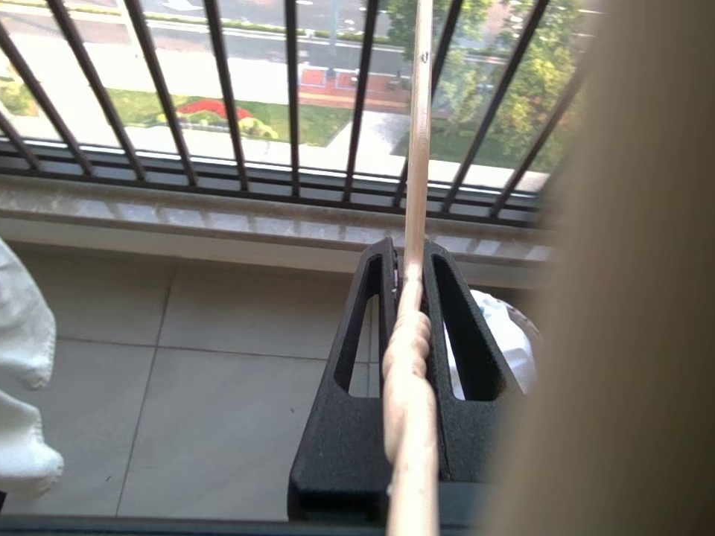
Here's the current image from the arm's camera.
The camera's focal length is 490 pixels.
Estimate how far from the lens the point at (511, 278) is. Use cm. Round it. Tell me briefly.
That's 137 centimeters.
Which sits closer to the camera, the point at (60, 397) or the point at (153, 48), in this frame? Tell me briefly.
Closer: the point at (153, 48)
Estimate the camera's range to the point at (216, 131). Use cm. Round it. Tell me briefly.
Maybe 114 centimeters.
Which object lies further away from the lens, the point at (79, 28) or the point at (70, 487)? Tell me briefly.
Probably the point at (70, 487).
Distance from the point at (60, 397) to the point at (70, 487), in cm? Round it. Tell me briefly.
It comes to 22 centimeters.
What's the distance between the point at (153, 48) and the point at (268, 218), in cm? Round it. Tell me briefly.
Just about 49 centimeters.
